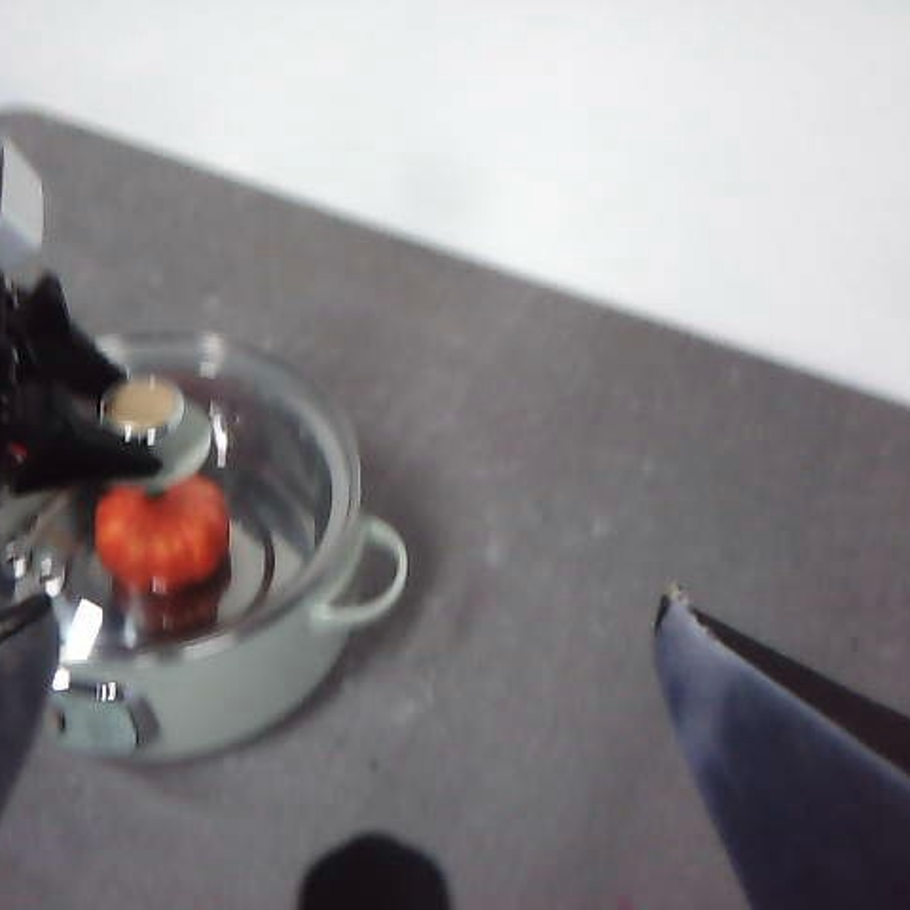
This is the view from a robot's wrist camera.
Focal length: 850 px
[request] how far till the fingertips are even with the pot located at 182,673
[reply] about 24cm
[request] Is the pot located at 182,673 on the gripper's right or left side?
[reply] left
